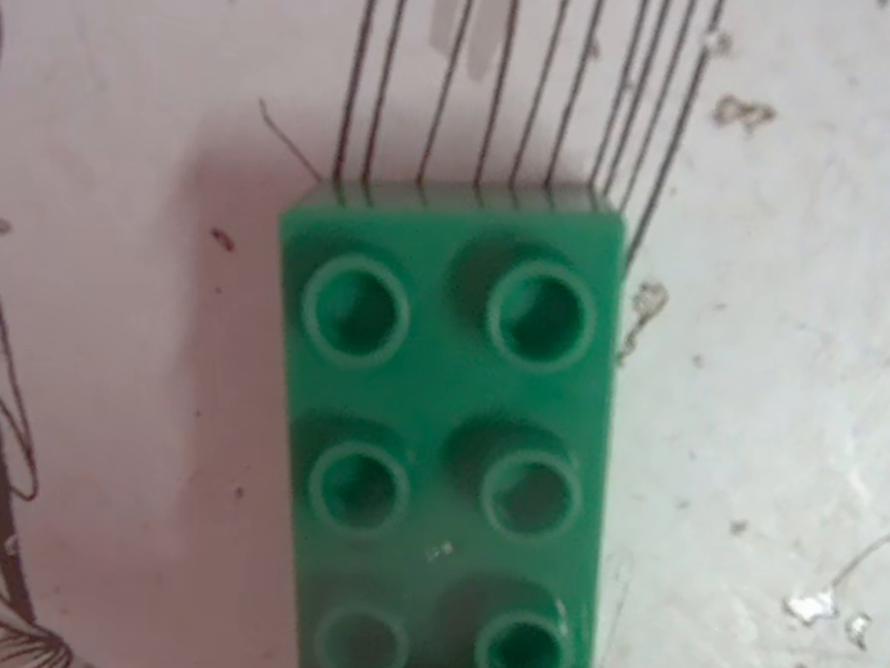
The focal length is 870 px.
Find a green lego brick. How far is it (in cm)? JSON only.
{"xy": [448, 296], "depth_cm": 7.9}
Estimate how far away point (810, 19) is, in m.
0.09
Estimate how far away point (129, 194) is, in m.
0.10
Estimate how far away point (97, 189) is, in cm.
9.8
